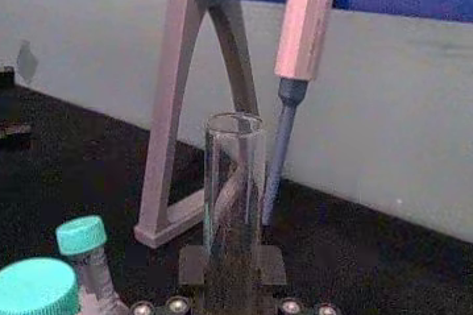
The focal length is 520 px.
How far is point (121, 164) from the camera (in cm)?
58.3
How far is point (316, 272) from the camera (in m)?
0.39
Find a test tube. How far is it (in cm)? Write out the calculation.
Location: (233, 160)
Edges: (204, 239), (260, 239)
Span in the image = 260 - 204 = 56 px
Physical span ~ 1.5 cm
Distance = focal length * physical span / span in the image = 520 * 1.5 / 56 = 13.9 cm
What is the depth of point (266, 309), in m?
0.14
